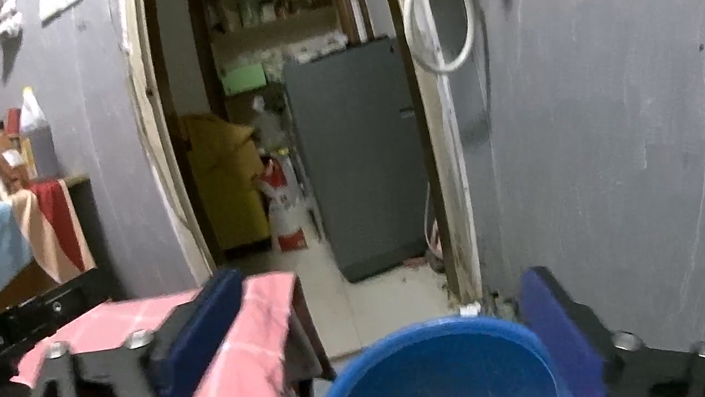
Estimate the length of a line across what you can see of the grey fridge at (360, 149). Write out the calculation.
Real span: about 83.9 cm
Opposite edges: (336, 52), (391, 267)
Apparent span = sqrt((391 - 336)^2 + (267 - 52)^2) = 222 px
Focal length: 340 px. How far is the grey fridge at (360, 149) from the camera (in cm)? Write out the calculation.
Depth = focal length * real span / apparent span = 340 * 83.9 / 222 = 128.5 cm
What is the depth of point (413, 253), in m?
1.339
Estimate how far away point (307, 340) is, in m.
0.518
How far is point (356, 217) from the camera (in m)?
1.238
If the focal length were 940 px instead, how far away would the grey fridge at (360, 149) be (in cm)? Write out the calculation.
Depth = focal length * real span / apparent span = 940 * 83.9 / 222 = 355.3 cm
